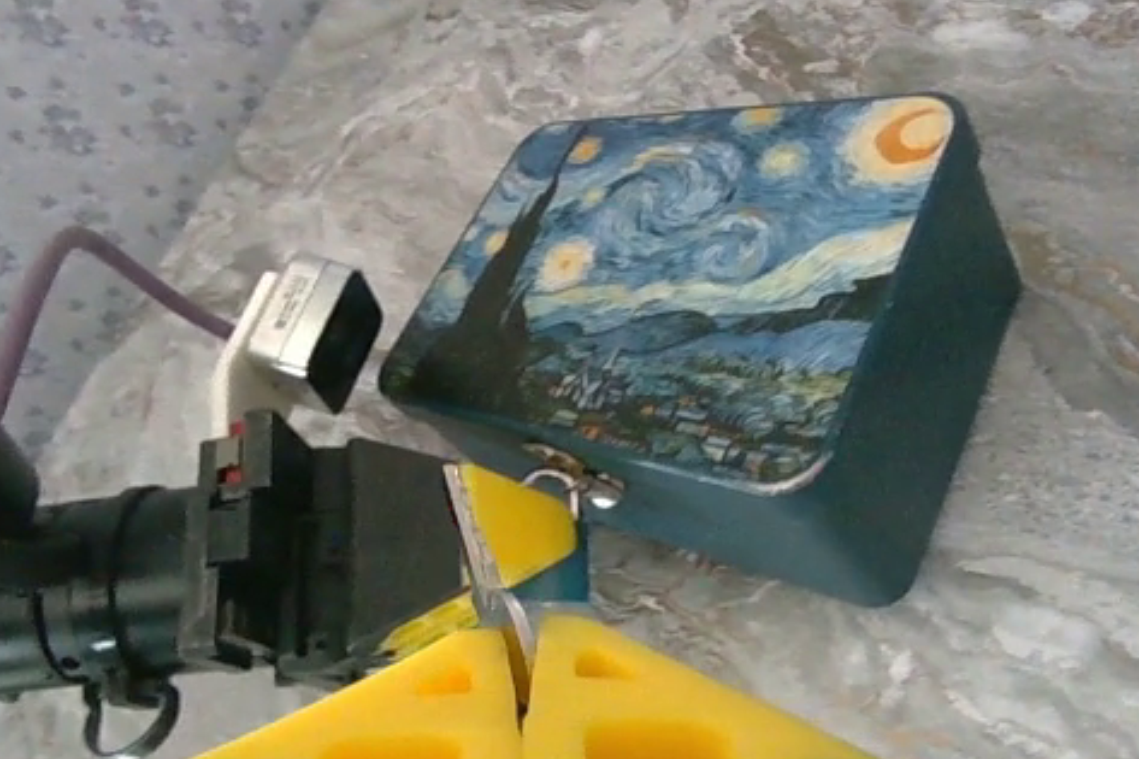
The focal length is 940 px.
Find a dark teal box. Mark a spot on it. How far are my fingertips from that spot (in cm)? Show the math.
Where the fingertips would meet: at (520, 674), depth: about 9.4 cm
Dark teal box: at (733, 307), depth: about 24.5 cm
Ahead = object depth - fingertip depth = 24.5 - 9.4 = 15.1 cm
Right of the fingertips: about 5.7 cm
Down from the fingertips: about -3.8 cm
Straight-line distance = sqrt(ahead^2 + right^2 + down^2) = sqrt(15.1^2 + 5.7^2 + (-3.8)^2) = 16.6 cm
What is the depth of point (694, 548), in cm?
29.3
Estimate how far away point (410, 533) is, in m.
0.258
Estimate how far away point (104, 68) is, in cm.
76.5
